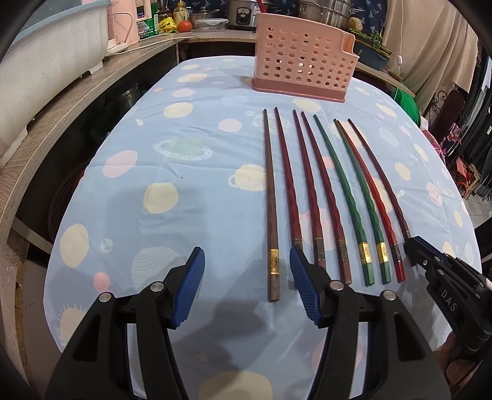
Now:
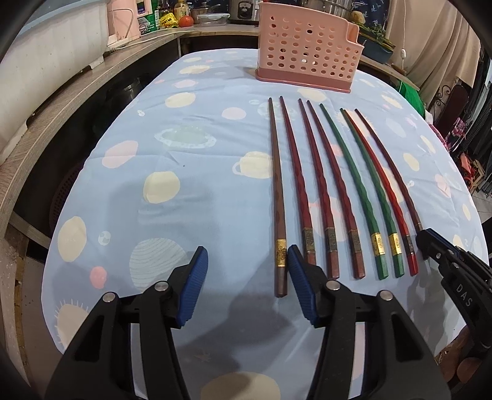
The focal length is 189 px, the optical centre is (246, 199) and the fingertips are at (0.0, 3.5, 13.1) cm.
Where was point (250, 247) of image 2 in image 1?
[244, 256]
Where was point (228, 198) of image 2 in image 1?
[224, 209]
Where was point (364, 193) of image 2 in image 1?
[353, 203]
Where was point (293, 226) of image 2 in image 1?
[284, 237]
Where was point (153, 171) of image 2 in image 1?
[153, 182]
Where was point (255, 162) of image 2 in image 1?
[250, 175]
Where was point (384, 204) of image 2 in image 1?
[373, 214]
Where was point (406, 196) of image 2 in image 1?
[395, 205]
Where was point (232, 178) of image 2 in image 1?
[228, 190]
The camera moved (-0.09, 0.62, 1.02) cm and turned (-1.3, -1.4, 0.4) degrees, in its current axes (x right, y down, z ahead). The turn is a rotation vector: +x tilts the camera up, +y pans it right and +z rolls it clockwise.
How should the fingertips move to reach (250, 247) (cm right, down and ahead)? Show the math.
In image 1: (244, 256)
Lens distortion: small
With the camera's turn undone = (244, 256) rotated by (1.3, 1.4, -0.4) degrees = (249, 251)
Disparity in y = 251 - 247 = 4 px, too small to triangulate
Depth by eye ≈ 12.8 cm
Right of the camera = (x - centre x) · depth / focal length = (250 - 246) · 12.8 / 189 = 0.3 cm
Down from the camera = (y - centre y) · depth / focal length = (247 - 199) · 12.8 / 189 = 3.3 cm
Offset = (right, down, depth) - fingertips = (0.3, 3.3, 12.8) - (0.0, 3.5, 13.1) = (0.3, -0.2, -0.3) cm
Between the fingers? yes
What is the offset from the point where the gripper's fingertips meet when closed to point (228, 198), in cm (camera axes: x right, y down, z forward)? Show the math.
In image 1: (224, 209)
Lens distortion: small
With the camera's turn undone = (224, 209) rotated by (1.3, 1.4, -0.4) degrees = (229, 205)
Disparity in y = 205 - 198 = 7 px, too small to triangulate
Depth by eye ≈ 14.9 cm
Right of the camera = (x - centre x) · depth / focal length = (228 - 246) · 14.9 / 189 = -1.4 cm
Down from the camera = (y - centre y) · depth / focal length = (198 - 199) · 14.9 / 189 = -0.1 cm
Offset = (right, down, depth) - fingertips = (-1.4, -0.1, 14.9) - (0.0, 3.5, 13.1) = (-1.4, -3.6, 1.8) cm
Between the fingers? no
